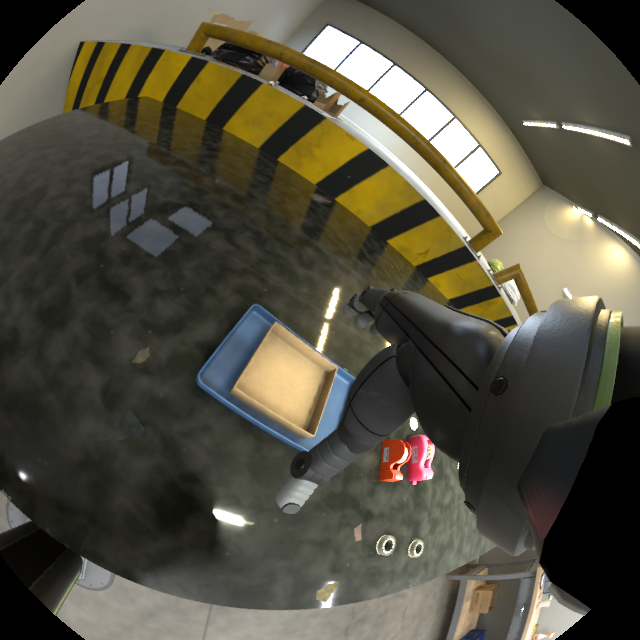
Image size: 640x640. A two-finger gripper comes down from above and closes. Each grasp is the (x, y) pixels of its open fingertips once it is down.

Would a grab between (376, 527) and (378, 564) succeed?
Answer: No

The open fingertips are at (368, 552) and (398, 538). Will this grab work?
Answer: Yes

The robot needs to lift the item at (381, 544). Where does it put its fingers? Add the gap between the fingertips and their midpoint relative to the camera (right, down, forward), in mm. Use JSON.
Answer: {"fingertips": [[379, 560], [388, 530]], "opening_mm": 65, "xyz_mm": [118, 414, 289]}

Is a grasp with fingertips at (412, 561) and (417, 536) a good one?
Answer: Yes

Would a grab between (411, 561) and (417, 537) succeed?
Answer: Yes

